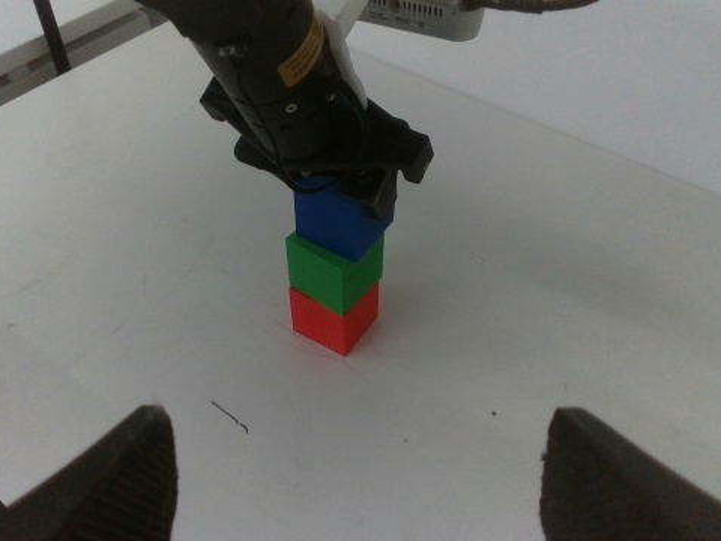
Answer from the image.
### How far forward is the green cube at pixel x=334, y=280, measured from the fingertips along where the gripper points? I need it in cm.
33 cm

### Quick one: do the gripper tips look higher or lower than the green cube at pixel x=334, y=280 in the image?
lower

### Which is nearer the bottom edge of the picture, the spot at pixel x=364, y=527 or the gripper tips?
the spot at pixel x=364, y=527

